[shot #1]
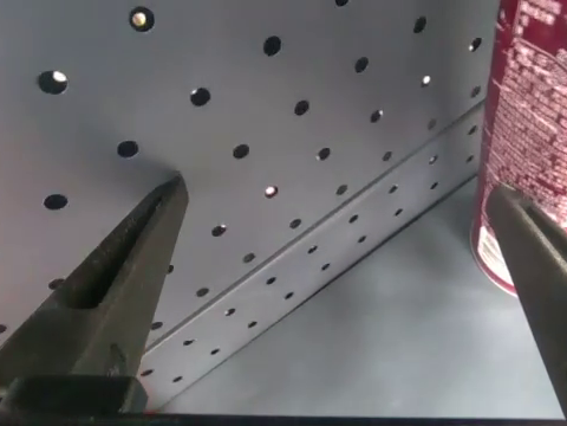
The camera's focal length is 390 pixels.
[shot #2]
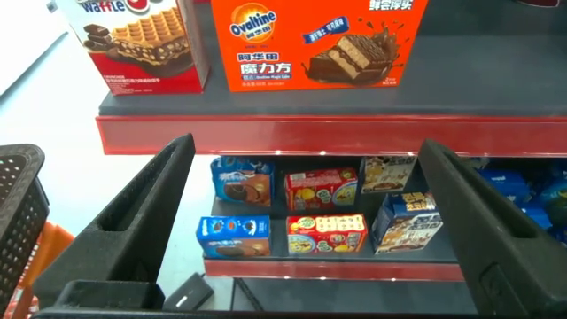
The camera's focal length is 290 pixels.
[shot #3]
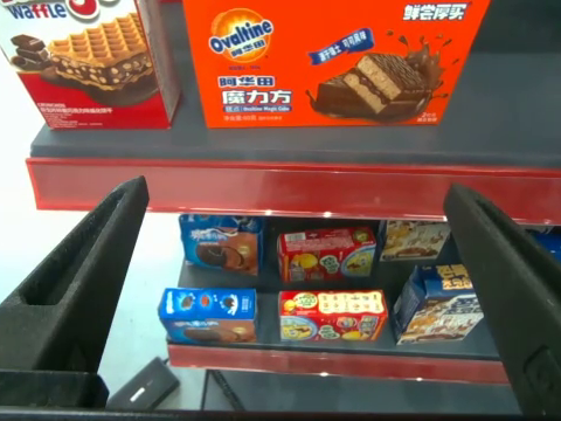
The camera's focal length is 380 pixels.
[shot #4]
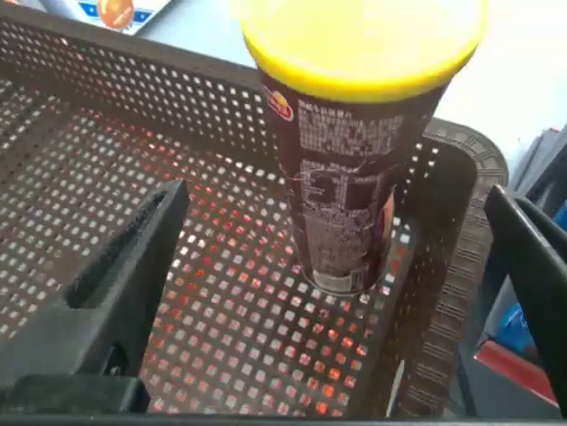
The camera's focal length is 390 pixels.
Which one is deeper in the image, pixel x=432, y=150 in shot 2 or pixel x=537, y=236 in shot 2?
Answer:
pixel x=432, y=150 in shot 2
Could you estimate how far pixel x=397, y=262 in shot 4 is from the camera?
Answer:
28.9 cm
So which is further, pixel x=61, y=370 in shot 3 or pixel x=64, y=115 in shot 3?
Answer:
pixel x=64, y=115 in shot 3
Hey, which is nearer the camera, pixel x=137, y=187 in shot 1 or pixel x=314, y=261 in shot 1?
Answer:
pixel x=137, y=187 in shot 1
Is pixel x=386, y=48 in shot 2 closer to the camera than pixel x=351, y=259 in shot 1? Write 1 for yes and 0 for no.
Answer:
0
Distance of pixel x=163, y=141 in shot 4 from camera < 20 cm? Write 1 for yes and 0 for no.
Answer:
0
